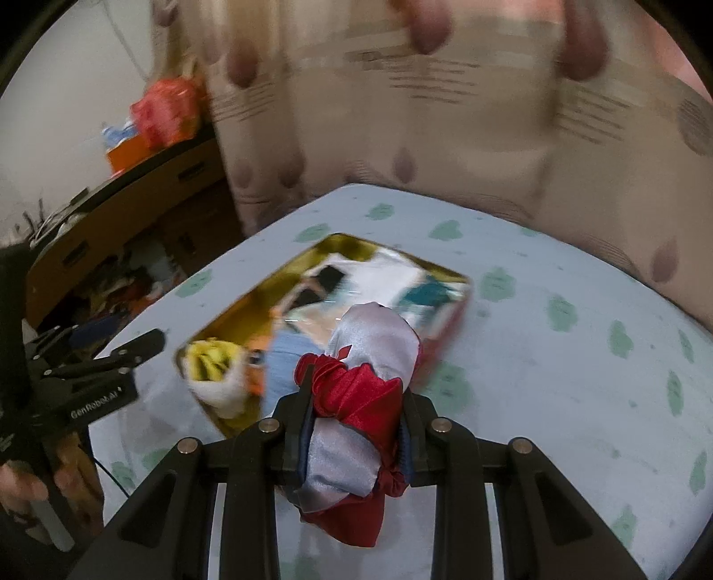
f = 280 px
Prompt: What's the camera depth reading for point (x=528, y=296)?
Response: Roughly 28 cm.

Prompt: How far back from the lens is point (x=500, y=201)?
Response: That's 39 cm.

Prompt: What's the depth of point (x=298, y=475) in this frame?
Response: Roughly 6 cm from the viewpoint.

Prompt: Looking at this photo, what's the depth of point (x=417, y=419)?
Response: I'd say 8 cm.

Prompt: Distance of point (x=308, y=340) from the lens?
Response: Approximately 18 cm.

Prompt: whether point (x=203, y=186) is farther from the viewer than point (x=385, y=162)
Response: Yes

